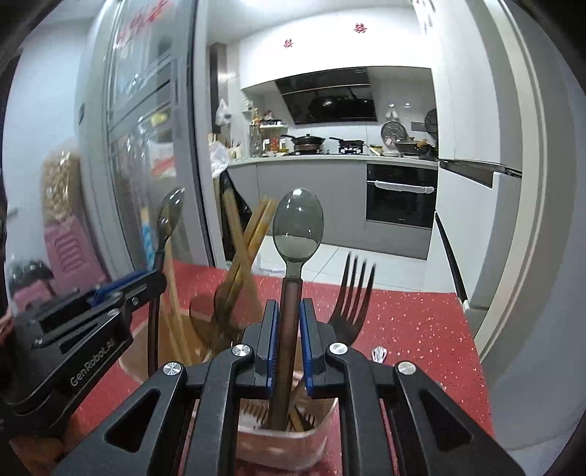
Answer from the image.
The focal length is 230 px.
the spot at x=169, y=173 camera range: 654 mm
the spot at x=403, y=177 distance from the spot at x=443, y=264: 1023 mm
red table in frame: yes
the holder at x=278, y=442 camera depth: 89 mm
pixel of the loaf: no loaf in this image
